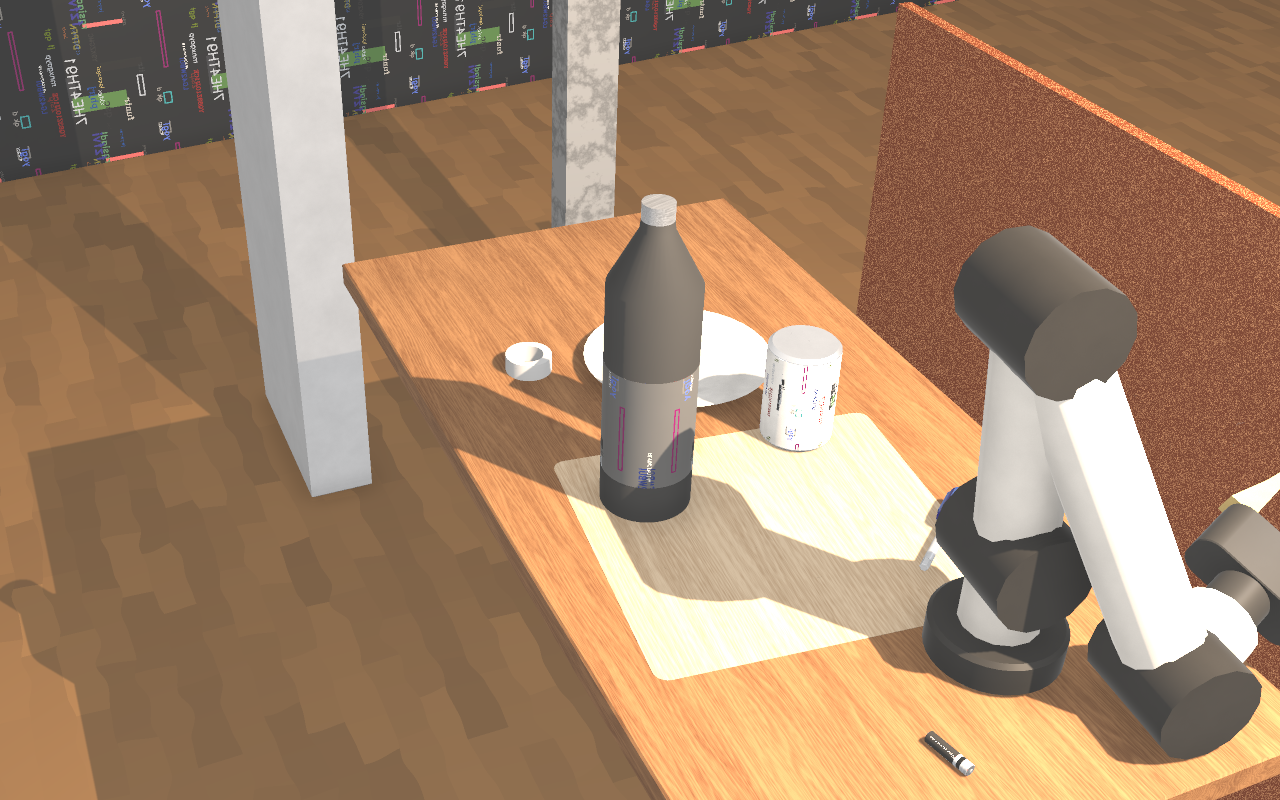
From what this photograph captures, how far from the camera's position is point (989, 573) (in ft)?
3.78

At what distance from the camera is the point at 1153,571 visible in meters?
1.10

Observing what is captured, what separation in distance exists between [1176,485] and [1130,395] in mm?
115

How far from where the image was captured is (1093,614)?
4.256 feet

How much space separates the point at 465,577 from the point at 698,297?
1.27 metres

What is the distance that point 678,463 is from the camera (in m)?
1.36

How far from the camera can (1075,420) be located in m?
1.06

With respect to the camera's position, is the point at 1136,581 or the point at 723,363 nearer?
the point at 1136,581

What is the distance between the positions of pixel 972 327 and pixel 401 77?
10.557ft

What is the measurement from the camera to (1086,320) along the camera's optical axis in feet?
3.33

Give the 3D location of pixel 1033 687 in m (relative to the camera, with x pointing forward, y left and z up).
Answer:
(1.204, -0.322, -0.235)

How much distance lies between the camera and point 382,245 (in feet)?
11.17

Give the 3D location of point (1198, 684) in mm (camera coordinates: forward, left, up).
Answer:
(1104, -419, -214)

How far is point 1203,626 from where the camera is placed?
1142mm

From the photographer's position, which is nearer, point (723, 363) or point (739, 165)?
point (723, 363)

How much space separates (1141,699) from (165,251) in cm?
270.8
